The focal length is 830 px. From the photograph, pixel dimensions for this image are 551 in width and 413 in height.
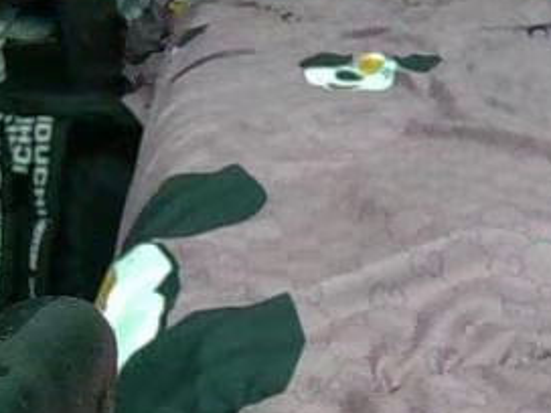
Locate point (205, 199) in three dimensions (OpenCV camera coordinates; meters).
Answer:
(-0.041, -0.003, 0.486)

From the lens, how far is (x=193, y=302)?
375 mm

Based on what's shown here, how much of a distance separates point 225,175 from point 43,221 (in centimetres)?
57.5

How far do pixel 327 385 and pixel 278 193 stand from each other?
7.86 inches

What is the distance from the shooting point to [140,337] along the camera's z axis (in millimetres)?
369

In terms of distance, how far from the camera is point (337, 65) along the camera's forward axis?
0.759 metres

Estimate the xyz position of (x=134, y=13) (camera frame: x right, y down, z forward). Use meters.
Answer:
(-0.222, -0.301, 1.363)

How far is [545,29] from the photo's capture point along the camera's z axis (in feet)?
2.706

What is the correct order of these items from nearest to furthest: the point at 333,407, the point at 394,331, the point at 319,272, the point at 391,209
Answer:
the point at 333,407 < the point at 394,331 < the point at 319,272 < the point at 391,209

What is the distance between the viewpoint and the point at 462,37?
80.7 cm

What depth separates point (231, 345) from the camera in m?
0.326

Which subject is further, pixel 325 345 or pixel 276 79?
pixel 276 79

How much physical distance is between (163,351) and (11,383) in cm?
27.4

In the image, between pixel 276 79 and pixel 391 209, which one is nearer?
pixel 391 209

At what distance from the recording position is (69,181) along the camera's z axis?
103.3 centimetres

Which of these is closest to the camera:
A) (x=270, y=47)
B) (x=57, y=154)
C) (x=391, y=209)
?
(x=391, y=209)

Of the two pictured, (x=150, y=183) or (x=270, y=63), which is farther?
(x=270, y=63)

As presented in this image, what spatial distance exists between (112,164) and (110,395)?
3.173 ft

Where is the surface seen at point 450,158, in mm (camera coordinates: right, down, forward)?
(105, -28, 501)

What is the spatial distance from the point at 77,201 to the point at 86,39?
24.1cm

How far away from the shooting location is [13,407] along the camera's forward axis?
0.232 ft

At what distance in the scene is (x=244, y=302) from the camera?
1.184ft

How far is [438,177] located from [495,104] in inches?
6.21
